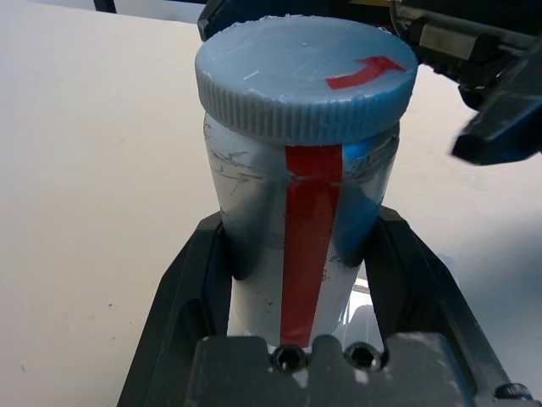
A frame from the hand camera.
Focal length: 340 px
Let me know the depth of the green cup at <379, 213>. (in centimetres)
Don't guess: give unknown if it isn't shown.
unknown

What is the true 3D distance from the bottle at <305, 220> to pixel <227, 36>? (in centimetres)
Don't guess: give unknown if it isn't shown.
approximately 4.7 cm

